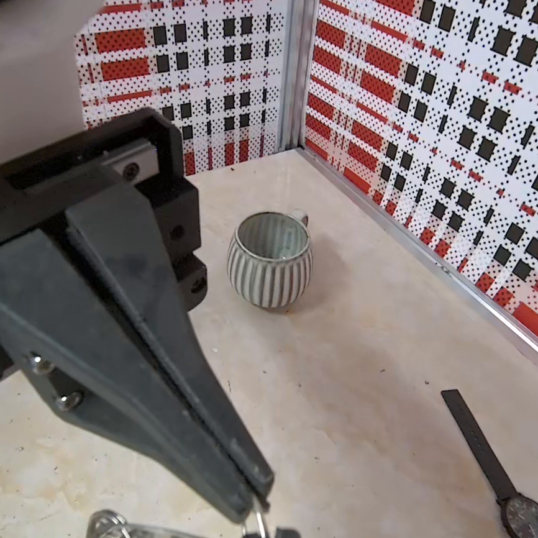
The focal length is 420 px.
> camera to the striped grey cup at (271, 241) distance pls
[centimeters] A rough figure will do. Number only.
51
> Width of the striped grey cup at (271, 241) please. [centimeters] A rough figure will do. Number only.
9
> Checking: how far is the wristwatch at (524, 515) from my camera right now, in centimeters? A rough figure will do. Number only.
36
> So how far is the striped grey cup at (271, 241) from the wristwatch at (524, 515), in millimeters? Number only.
363
